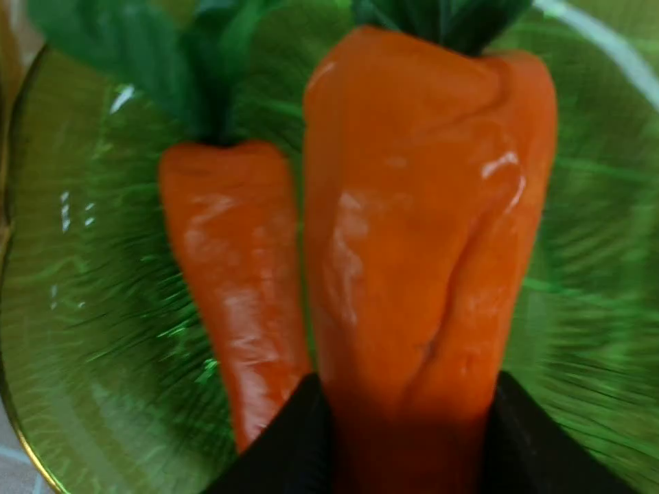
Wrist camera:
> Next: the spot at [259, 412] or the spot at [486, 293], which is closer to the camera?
The spot at [486, 293], by the look of it.
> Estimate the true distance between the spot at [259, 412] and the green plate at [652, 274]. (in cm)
Looks like 12.7 centimetres.
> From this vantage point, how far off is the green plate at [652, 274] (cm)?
18.3 centimetres or so.
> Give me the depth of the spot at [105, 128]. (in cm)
That's 23.2 centimetres.
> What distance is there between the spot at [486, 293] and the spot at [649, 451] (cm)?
Straight line: 12.8 centimetres.
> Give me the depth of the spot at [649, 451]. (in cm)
The depth is 18.0 centimetres.
